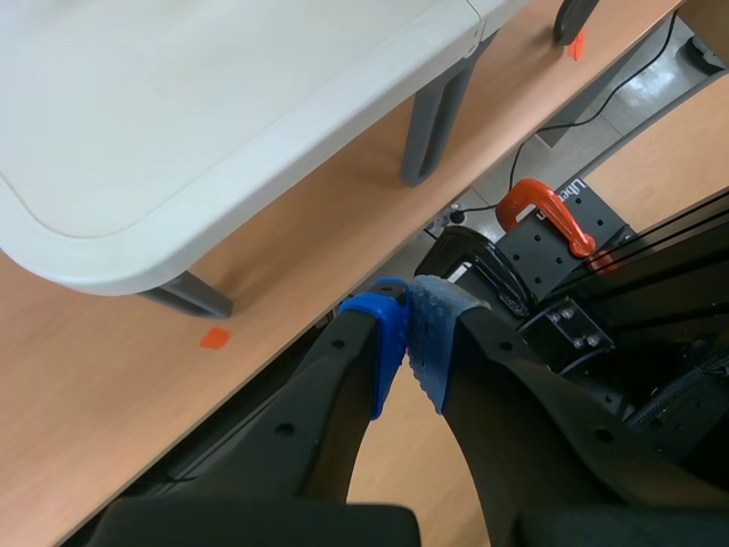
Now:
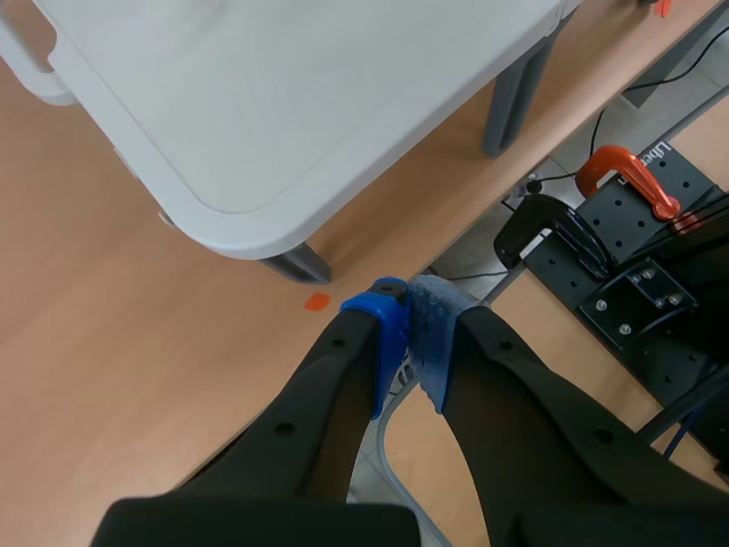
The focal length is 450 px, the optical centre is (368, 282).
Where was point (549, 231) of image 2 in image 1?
[469, 265]
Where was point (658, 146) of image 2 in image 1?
[574, 183]
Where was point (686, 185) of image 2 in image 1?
[600, 223]
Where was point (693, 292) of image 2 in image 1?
[610, 333]
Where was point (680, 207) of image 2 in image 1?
[595, 245]
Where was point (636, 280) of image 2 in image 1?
[555, 320]
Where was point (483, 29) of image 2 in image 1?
[397, 41]
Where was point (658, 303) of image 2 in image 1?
[577, 344]
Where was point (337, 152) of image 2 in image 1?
[222, 168]
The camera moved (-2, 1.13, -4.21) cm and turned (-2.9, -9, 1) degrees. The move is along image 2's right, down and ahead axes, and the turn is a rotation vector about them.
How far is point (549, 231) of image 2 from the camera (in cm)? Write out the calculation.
Same point in image 1: (469, 265)
Lens distortion: small
With the camera's turn undone = (469, 265) rotated by (2.9, 9, -1) degrees = (547, 238)
Disparity in y = 238 - 231 = 7 px, too small to triangulate
Depth ≈ 46.2 cm
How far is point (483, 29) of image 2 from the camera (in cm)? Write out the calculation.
Same point in image 1: (397, 41)
Lens distortion: small
With the camera's turn undone = (397, 41) rotated by (2.9, 9, -1) degrees = (467, 4)
Disparity in y = 4 - 29 = -25 px
Pixels from centre = 4 - 282 = -278 px
Depth = (focal length * move down - pixels from centre * move ahead) / disparity = (450 * 1.13 - (-278) * (-4.21)) / (-25) = (508.5 - 1170.38) / (-25) = -661.88 / (-25) = 26.5 cm
